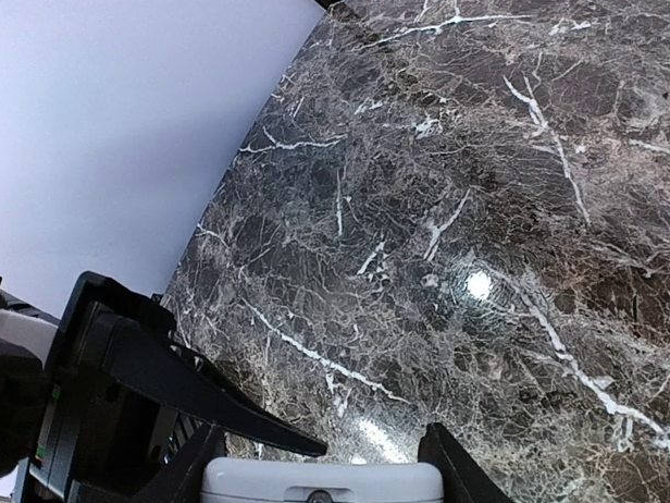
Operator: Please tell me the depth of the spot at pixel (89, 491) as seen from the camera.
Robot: 82 mm
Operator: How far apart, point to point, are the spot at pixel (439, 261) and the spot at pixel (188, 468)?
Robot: 259 mm
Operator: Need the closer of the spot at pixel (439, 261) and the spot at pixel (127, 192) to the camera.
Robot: the spot at pixel (439, 261)
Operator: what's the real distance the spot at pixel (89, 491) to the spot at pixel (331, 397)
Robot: 258 mm
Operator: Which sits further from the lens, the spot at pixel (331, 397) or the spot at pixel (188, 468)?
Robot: the spot at pixel (331, 397)
